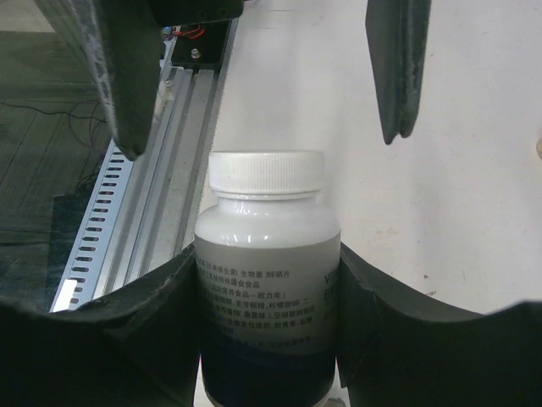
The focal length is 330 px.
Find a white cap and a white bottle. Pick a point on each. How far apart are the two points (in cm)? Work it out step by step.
White cap: pixel (272, 171), depth ≈ 9.3 cm
White bottle: pixel (268, 243), depth ≈ 9.2 cm
Difference across the image ≈ 2.0 cm
Depth difference = 9.3 − 9.2 = 0.1 cm
Total distance = √(difference across the image² + depth difference²) = √(2.0² + 0.1²) = 2.0 cm
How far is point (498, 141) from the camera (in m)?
0.376
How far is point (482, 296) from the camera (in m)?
0.303
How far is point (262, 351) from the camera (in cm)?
9.8
